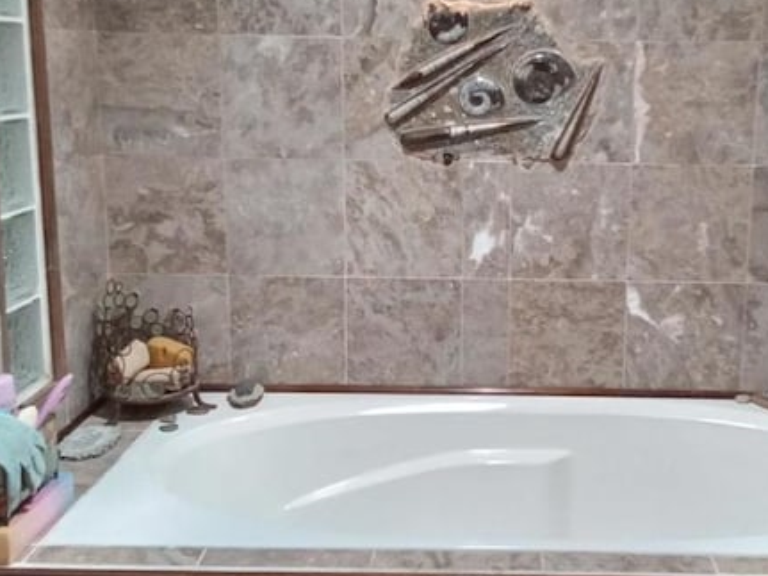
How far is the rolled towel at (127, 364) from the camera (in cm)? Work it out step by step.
Opposite edges: (111, 380), (147, 347)
Physical size ≈ 13.2 cm
Apparent size = √((147 - 111)² + (380 - 347)²) = 49 px
Focal length ≈ 980 px
Distance from the camera = focal length × physical size / apparent size = 980 × 13.2 / 49 = 264.0 cm
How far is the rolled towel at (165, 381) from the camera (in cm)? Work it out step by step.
Opposite edges: (129, 386), (193, 383)
Physical size ≈ 17.2 cm
Apparent size = √((193 - 129)² + (386 - 383)²) = 64 px
Distance from the camera = focal length × physical size / apparent size = 980 × 17.2 / 64 = 263.4 cm
